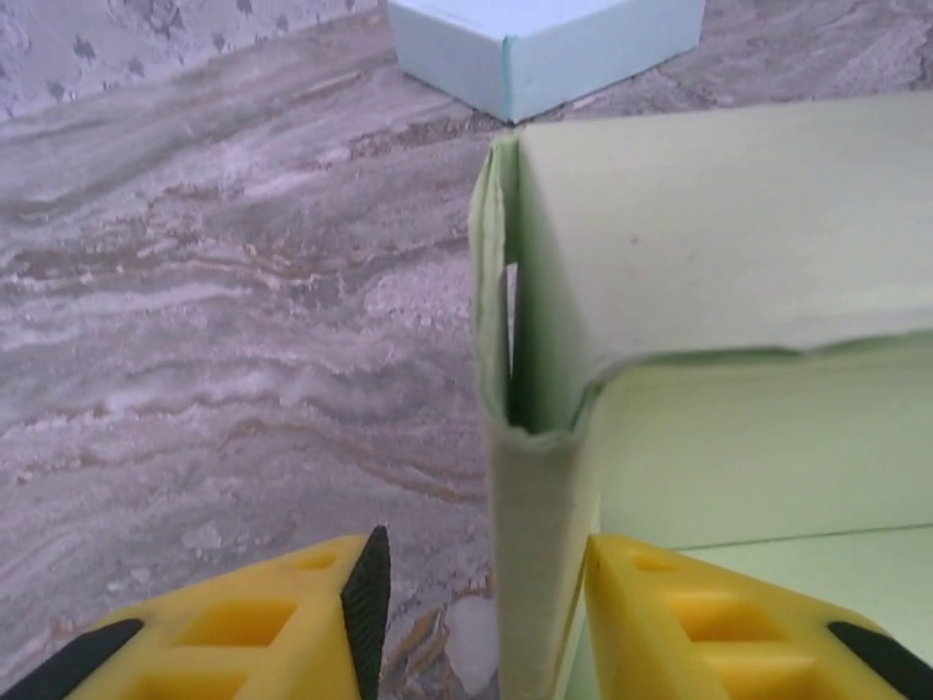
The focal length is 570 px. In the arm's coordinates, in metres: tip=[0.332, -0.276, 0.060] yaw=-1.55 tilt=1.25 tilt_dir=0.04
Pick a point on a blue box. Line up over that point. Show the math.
Blue box: pixel (547, 51)
Going straight down, the gripper lands at: (493, 654)
Gap right in the image: about 0.033 m
Gap up in the image: about 0.258 m
Image right, in the arm's axes = (cos(yaw), sin(yaw)) = (cos(-1.55), sin(-1.55)) = (0.021, -1.000)
Image up, in the arm's axes = (-sin(yaw), cos(yaw)) = (1.000, 0.021)
Move = gap right * image right + gap up * image up = 0.033 * (0.021, -1.000) + 0.258 * (1.000, 0.021) = (0.259, -0.028) m
Goal = tip + move = (0.332, -0.276) + (0.259, -0.028) = (0.591, -0.304) m
Distance to move = sqrt(0.259^2 + (-0.028)^2) = 0.261 m
Already lined up (within 0.02 m)? 0.261 >= 0.02, so no
